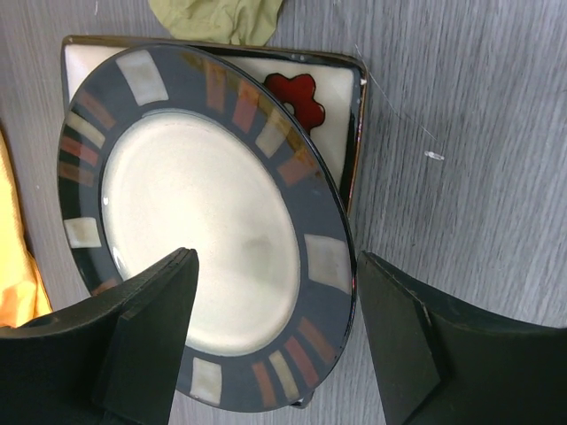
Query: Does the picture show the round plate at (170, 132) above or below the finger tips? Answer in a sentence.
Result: The round plate at (170, 132) appears above the finger tips in the picture.
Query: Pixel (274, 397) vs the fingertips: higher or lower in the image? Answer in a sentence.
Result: Pixel (274, 397) is lower in the image.
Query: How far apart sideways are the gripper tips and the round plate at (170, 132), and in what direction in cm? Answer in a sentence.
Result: Centering the tool tip on the round plate calls for a sideways translation of 6.1 cm to the left.
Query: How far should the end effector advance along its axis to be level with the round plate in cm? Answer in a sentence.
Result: Ignoring sideways offset, the round plate is ahead of the fingertips along the gripper's axis by 8.1 cm.
